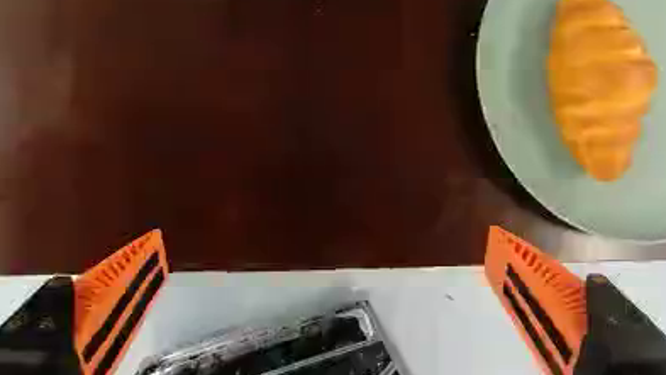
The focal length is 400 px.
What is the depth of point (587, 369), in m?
0.111
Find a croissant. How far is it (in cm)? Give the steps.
Position in the image: (600, 68)
Edge pixels: (584, 169), (613, 5)
Size in pixels = √((613 - 584)² + (169 - 5)²) = 167 px
Real size ≈ 11.9 cm
Depth = focal length × real size / size in pixels = 400 × 11.9 / 167 = 28.5 cm
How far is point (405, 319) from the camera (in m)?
1.030
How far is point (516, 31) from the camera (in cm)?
30.3
